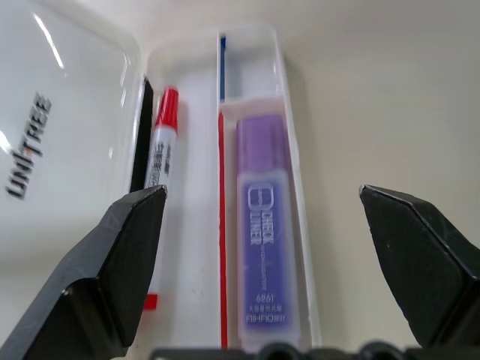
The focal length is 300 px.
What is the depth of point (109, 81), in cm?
17.9
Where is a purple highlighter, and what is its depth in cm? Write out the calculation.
Position in the image: (267, 269)
Edge pixels: (238, 234), (291, 231)
Span in the image = sqrt((291 - 238)^2 + (234 - 231)^2) = 53 px
True span ≈ 2.4 cm
Distance from the camera = focal length * true span / span in the image = 300 * 2.4 / 53 = 13.6 cm
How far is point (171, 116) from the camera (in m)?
0.176
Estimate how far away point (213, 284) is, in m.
0.139
